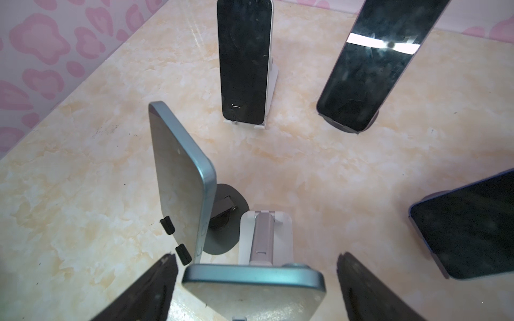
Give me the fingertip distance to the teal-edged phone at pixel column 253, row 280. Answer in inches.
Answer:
0.5in
